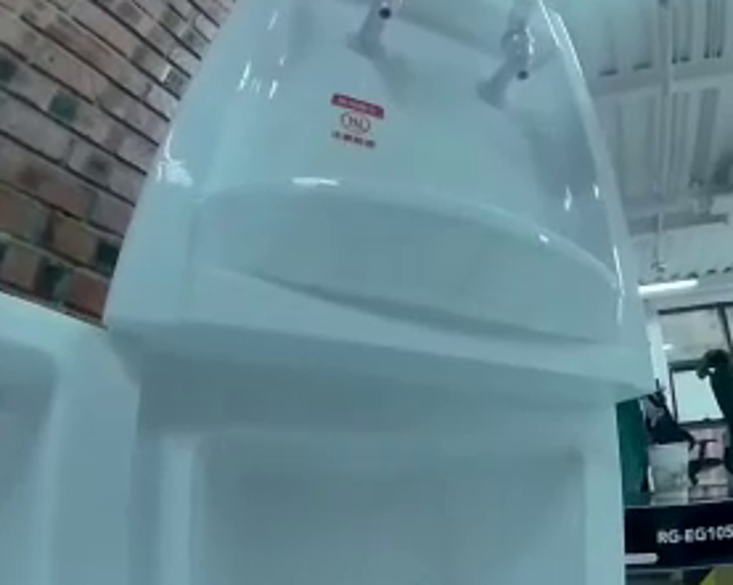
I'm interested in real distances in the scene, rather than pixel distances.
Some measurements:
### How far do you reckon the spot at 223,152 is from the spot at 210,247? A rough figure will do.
6 cm

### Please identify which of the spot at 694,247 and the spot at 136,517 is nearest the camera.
The spot at 136,517

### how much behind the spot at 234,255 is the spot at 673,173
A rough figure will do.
276 cm

